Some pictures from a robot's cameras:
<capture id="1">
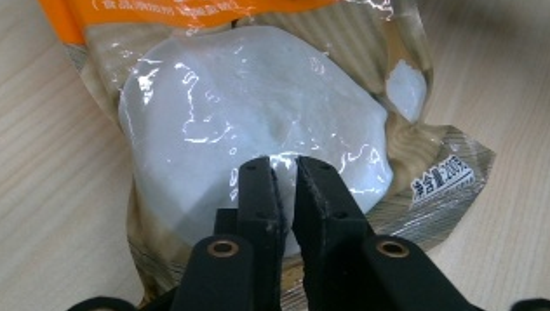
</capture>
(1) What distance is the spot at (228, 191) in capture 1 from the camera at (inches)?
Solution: 3.7 inches.
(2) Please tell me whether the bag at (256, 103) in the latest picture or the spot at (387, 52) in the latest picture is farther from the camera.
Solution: The spot at (387, 52) in the latest picture.
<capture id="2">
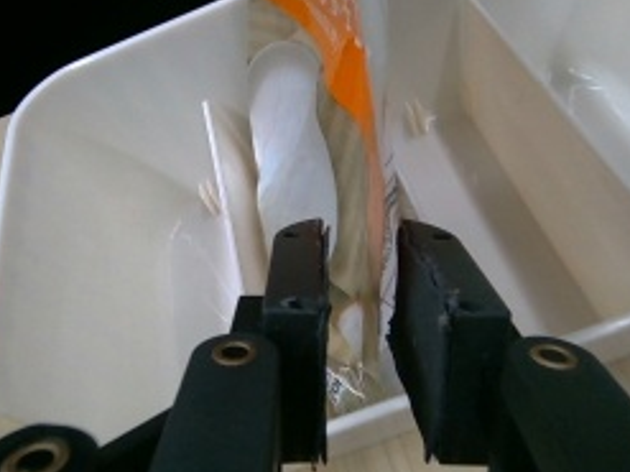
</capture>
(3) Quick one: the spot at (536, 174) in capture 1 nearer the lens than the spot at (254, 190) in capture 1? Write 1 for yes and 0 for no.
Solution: 0
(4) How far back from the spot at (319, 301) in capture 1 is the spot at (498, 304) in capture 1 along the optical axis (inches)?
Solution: 2.4 inches.
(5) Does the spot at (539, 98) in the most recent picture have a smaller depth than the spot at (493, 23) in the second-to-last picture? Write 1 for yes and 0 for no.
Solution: 1
